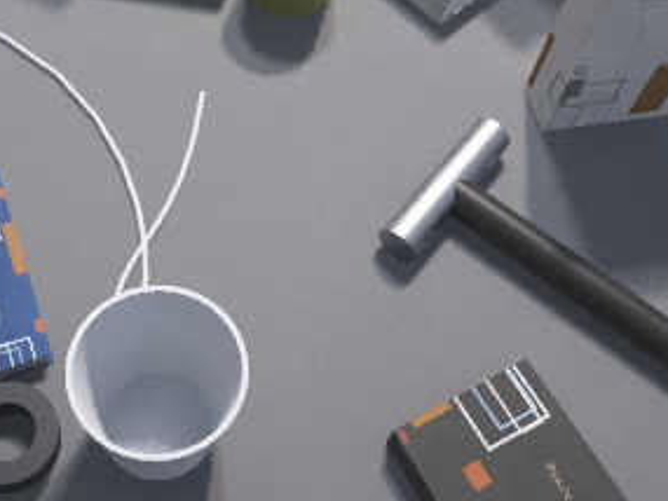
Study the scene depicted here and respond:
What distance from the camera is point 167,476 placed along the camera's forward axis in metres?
0.592

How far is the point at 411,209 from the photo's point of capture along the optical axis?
26.55 inches

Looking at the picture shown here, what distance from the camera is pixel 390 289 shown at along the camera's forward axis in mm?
676

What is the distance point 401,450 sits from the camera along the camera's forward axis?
612mm

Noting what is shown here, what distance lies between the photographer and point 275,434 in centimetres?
62.6
